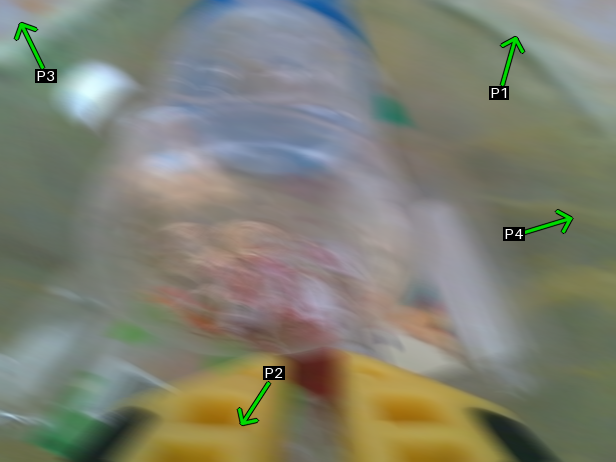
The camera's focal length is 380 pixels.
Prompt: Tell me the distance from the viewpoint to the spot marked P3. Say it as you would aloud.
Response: Thirty-six centimetres

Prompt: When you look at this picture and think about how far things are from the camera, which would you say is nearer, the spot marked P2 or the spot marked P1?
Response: The spot marked P2

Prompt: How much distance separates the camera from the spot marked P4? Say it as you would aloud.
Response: Fourteen centimetres

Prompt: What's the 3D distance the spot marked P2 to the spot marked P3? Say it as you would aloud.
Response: Forty-seven centimetres

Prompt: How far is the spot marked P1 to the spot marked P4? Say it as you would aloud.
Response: Seven centimetres

